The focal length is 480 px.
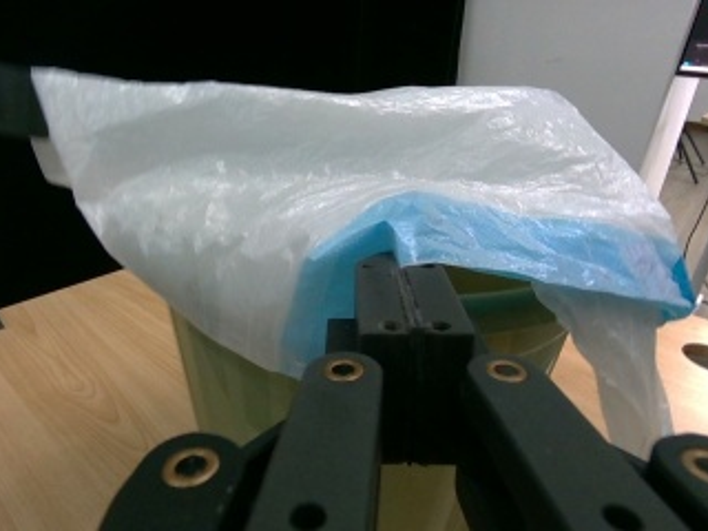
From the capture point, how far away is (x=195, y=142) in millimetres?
178

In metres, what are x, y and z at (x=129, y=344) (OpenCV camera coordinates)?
(-0.201, 0.070, 0.429)

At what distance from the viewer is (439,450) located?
0.083 meters

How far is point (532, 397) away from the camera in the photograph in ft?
0.214

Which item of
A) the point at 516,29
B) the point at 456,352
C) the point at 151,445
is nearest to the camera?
the point at 456,352

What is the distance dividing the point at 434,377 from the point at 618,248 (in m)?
0.110

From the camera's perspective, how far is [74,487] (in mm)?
296

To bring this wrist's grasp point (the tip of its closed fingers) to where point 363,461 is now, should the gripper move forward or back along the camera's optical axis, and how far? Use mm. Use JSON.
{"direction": "back", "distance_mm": 59}

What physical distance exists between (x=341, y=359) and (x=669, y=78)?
186.9 centimetres

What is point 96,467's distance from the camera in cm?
31.0

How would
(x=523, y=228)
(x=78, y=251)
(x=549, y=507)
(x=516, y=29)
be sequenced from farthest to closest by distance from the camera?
1. (x=516, y=29)
2. (x=78, y=251)
3. (x=523, y=228)
4. (x=549, y=507)

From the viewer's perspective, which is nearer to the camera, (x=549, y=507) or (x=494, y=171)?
(x=549, y=507)

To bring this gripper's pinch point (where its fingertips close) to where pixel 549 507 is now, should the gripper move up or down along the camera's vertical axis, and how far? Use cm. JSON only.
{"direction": "down", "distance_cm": 1.9}

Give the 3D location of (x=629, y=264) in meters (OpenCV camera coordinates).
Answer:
(0.089, 0.000, 0.155)

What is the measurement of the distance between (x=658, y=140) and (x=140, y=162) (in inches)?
77.05

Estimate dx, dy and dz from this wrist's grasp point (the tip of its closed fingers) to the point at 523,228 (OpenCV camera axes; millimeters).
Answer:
(46, -18, 42)

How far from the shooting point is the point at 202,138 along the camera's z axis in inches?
7.00

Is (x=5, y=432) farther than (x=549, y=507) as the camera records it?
Yes

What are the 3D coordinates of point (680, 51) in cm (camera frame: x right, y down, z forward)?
(101.7, -66.6, 149.0)

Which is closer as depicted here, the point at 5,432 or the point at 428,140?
the point at 428,140

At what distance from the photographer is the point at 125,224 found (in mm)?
170

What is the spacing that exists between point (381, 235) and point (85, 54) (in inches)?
50.60

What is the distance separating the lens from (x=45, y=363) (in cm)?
39.8

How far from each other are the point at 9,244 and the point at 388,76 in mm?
1238

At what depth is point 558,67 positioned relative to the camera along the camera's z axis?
169.0 centimetres

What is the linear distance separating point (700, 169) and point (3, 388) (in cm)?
460.1

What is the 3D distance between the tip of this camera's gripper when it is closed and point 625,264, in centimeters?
9.0
